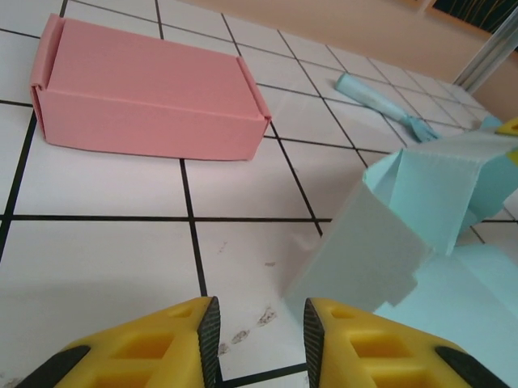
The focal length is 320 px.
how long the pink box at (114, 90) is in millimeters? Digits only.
152
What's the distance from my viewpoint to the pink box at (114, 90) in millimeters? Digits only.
203
